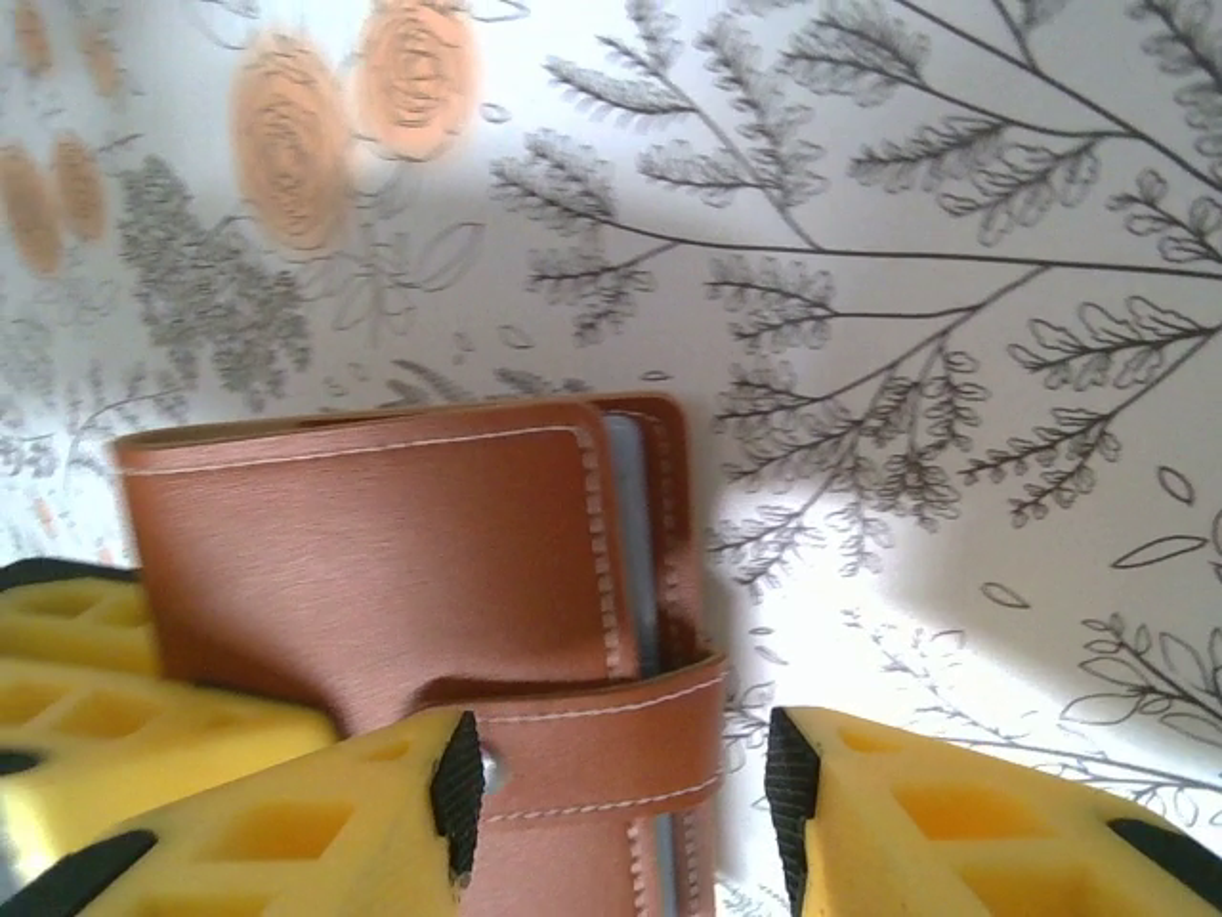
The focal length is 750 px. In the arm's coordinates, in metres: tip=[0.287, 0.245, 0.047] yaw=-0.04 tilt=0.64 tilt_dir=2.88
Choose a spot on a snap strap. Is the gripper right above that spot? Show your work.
Snap strap: at (573, 755)
Going straight down, the gripper lands at: (681, 690)
Gap right in the picture ~ -0.011 m
Gap up in the picture ~ -0.008 m
Picture right, in the arm's axes = (cos(yaw), sin(yaw)) = (cos(-0.04), sin(-0.04)) = (0.999, -0.040)
Picture up, in the arm's axes = (-sin(yaw), cos(yaw)) = (0.040, 0.999)
Move = gap right * picture right + gap up * picture up = -0.011 * (0.999, -0.040) + (-0.008) * (0.040, 0.999) = (-0.011, -0.008) m
Goal = tip + move = (0.287, 0.245) + (-0.011, -0.008) = (0.276, 0.237) m
Distance to move = sqrt((-0.011)**2 + (-0.008)**2) = 0.014 m
Lined up (within 0.02 m)? 0.014 < 0.02, so yes
